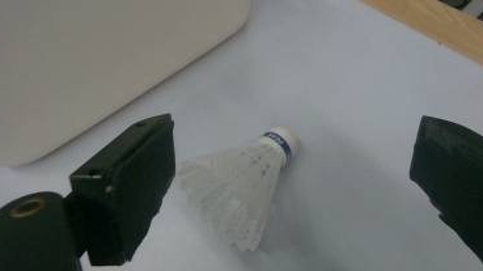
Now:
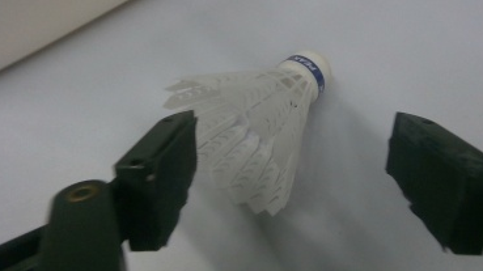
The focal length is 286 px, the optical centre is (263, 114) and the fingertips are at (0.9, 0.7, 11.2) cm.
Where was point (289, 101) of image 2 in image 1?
[264, 167]
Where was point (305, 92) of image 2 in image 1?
[275, 160]
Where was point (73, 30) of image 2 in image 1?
[109, 115]
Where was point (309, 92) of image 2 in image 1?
[279, 160]
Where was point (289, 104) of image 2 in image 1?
[263, 171]
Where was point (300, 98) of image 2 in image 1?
[271, 165]
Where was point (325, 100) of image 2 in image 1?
[295, 161]
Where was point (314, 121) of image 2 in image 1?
[287, 178]
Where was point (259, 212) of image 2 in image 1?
[244, 250]
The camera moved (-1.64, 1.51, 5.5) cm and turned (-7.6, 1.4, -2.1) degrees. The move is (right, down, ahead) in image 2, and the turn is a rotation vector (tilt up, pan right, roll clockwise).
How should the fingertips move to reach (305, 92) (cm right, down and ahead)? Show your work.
Match in image 1: (275, 160)
Lens distortion: small
Without the rotation = (275, 160) rotated by (7.6, -1.4, 2.1) degrees = (267, 122)
Parallax in x = 267 - 305 = -38 px
Pixels from centre = 267 - 263 = 4 px
Depth = (focal length × move right - pixels from centre × move ahead) / parallax = (286 × (-1.64) - 4 × 5.5) / (-38) = (-469.04 - 22) / (-38) = -491.04 / (-38) = 12.9 cm
Right of the camera = (x - centre x) × depth / focal length = (305 - 263) × 12.9 / 286 = 1.9 cm
Down from the camera = (y - centre y) × depth / focal length = (92 - 114) × 12.9 / 286 = -1.0 cm
From the fingertips = (right, down, depth) - fingertips = (1.9, -1.0, 12.9) - (0.9, 0.7, 11.2) = (1.0, -1.7, 1.7) cm
Between the fingers? no
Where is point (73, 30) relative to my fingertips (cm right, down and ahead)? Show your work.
Match in image 1: (109, 115)
Lens distortion: small
Without the rotation = (109, 115) rotated by (7.6, -1.4, 2.1) degrees = (99, 71)
Parallax in y = 71 - 30 = 41 px
Pixels from centre = 71 - 114 = -43 px
Depth = (focal length × move down - pixels from centre × move ahead) / parallax = (286 × 1.51 - (-43) × 5.5) / 41 = (431.86 - (-236.5)) / 41 = 668.36 / 41 = 16.3 cm
Right of the camera ≈ -11.0 cm
Down from the camera ≈ -4.9 cm
From the fingertips = (right, down, depth) - fingertips = (-11.0, -4.9, 16.3) - (0.9, 0.7, 11.2) = (-11.9, -5.6, 5.1) cm
Between the fingers? no
